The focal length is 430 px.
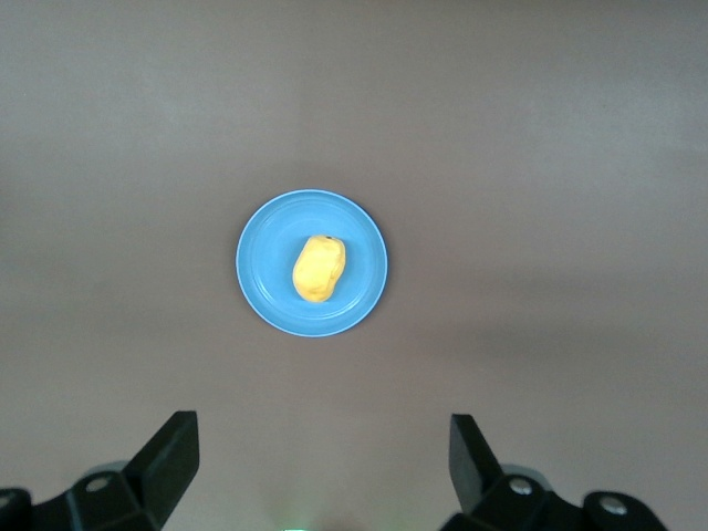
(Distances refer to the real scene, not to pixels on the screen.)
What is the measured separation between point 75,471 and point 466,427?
2.478ft

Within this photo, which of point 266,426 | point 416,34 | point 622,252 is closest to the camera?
point 416,34

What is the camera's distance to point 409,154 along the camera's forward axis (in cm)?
55.3

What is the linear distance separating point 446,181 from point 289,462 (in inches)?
18.68

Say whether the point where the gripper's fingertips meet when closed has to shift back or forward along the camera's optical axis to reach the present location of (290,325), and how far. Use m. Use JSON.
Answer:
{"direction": "forward", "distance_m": 0.425}

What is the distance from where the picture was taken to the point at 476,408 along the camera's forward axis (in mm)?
624

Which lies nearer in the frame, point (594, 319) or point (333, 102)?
point (333, 102)

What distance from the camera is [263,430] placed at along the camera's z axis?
64.0 cm

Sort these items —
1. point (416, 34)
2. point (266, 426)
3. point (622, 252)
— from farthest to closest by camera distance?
1. point (266, 426)
2. point (622, 252)
3. point (416, 34)

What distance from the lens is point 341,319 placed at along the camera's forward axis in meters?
0.587

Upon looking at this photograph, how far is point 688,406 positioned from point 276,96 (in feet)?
2.366

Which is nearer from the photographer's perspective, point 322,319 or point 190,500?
point 322,319

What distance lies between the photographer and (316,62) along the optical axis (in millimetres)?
532

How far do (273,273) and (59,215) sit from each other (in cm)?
30.4

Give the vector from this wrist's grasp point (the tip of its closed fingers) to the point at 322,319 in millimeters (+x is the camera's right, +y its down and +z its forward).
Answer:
(-36, 12, 426)

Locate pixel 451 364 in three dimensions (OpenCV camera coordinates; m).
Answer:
(0.136, 0.139, 0.610)

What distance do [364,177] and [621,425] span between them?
1.703 feet

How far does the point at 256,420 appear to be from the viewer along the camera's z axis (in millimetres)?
637

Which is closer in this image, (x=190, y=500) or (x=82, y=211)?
(x=82, y=211)

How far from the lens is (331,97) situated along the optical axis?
0.540 meters

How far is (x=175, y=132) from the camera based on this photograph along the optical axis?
553 millimetres

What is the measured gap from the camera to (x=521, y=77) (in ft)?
1.743

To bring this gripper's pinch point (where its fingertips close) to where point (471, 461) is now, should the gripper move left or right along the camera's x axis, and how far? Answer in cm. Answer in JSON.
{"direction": "right", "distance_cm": 4.3}

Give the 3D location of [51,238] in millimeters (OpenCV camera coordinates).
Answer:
(-421, -40, 584)

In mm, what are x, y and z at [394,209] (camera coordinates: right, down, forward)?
(50, -76, 568)

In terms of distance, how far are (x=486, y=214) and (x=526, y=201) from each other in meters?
0.054

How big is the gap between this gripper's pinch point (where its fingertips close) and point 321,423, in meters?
0.503
